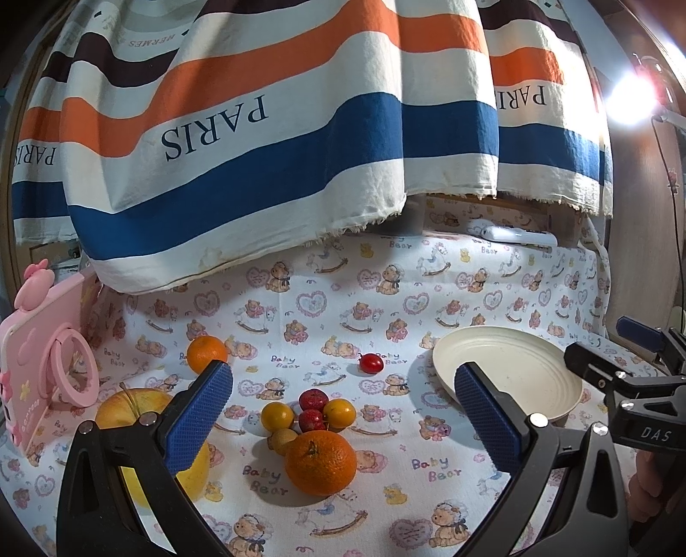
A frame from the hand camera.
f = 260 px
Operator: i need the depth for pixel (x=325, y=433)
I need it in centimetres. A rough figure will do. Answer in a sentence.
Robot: Pixel (x=325, y=433) lies at roughly 16 cm from the camera.
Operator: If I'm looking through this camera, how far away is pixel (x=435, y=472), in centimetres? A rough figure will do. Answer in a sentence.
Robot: The distance from the camera to pixel (x=435, y=472) is 16 cm.
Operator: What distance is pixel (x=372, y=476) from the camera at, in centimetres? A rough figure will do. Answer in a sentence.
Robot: Pixel (x=372, y=476) is at a depth of 16 cm.
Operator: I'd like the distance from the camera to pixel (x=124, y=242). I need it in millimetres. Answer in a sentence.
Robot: The z-distance from the camera to pixel (x=124, y=242) is 208 mm.
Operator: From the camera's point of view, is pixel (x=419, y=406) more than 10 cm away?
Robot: yes
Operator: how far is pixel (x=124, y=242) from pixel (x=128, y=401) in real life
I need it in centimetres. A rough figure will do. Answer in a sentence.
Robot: Pixel (x=128, y=401) and pixel (x=124, y=242) are 18 cm apart.
